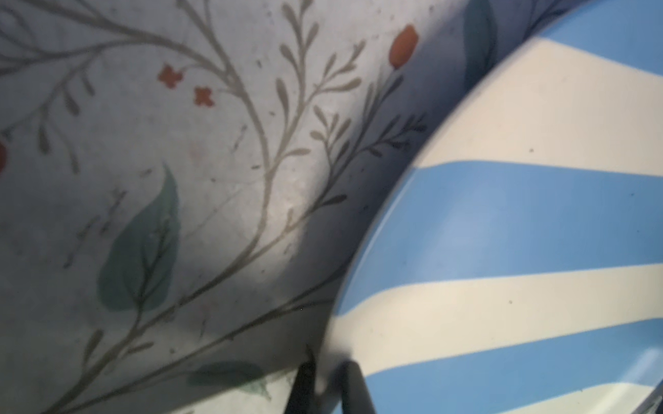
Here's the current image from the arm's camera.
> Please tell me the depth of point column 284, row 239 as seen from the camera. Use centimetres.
approximately 8.7 centimetres
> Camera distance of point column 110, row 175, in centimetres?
approximately 6.5 centimetres
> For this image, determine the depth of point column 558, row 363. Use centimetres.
approximately 14.8 centimetres
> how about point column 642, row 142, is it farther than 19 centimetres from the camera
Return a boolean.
false
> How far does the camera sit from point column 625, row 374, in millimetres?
approximately 175 millimetres
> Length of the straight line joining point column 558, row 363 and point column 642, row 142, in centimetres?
approximately 8.8 centimetres
